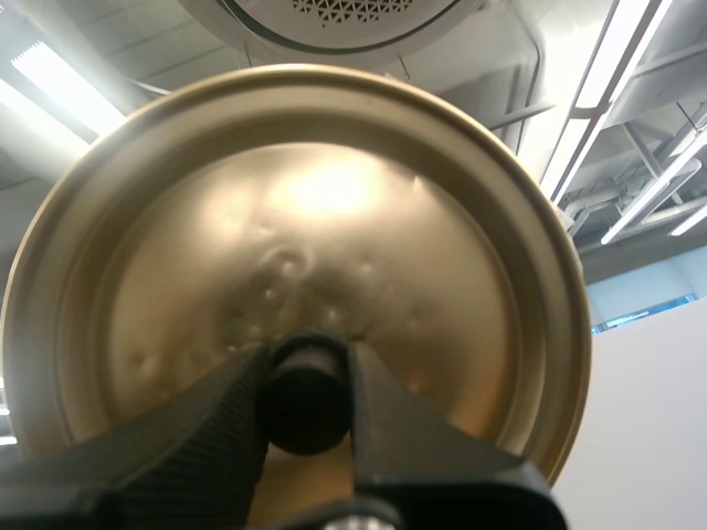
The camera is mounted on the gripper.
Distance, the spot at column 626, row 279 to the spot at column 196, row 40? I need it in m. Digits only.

4.09

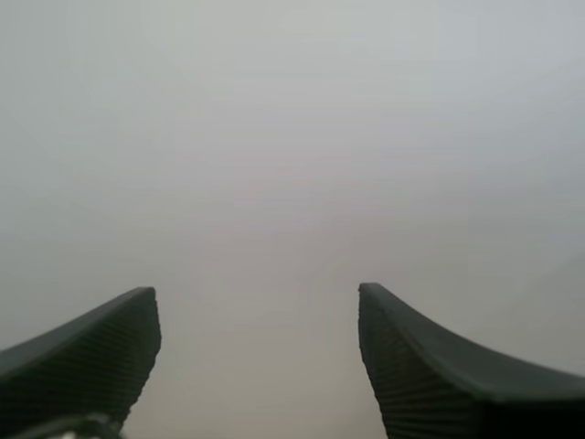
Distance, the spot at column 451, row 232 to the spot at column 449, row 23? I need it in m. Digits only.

0.23

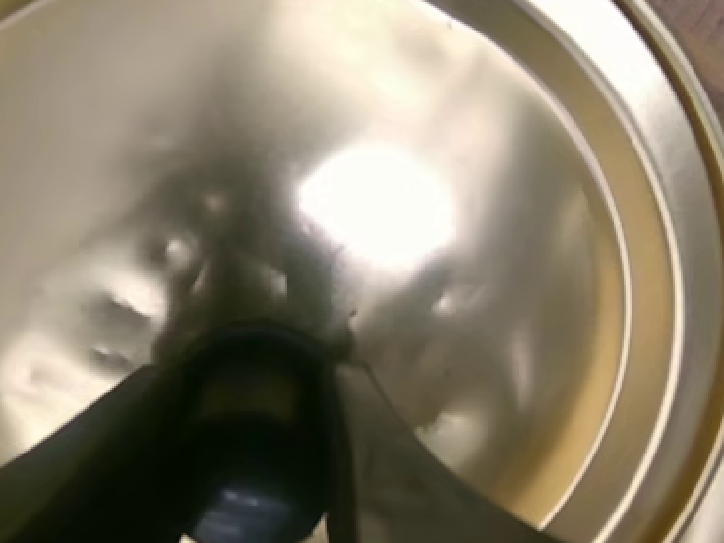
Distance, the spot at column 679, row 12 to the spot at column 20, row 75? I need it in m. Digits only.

0.16

